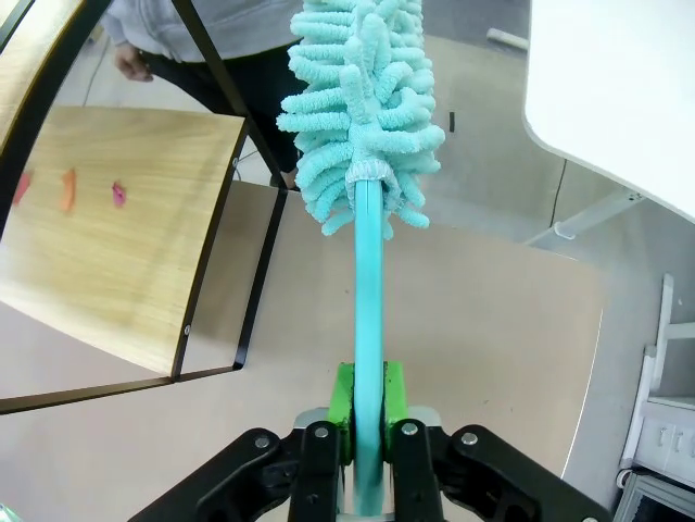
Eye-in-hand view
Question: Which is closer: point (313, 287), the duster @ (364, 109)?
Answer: Looking at point (313, 287) and the duster @ (364, 109), what sits nearer the lens is the duster @ (364, 109).

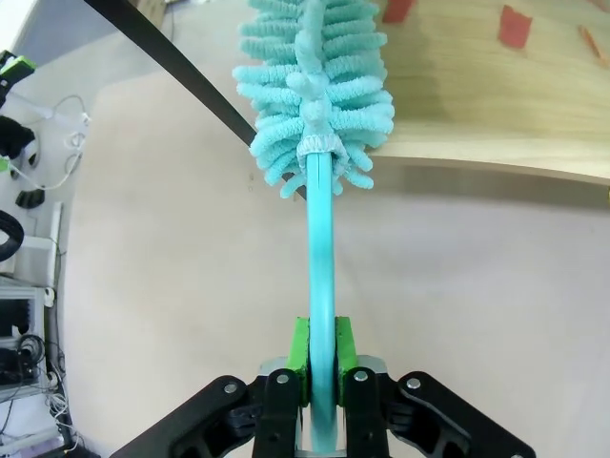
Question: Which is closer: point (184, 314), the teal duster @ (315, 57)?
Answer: Looking at point (184, 314) and the teal duster @ (315, 57), what sits nearer the lens is the teal duster @ (315, 57).

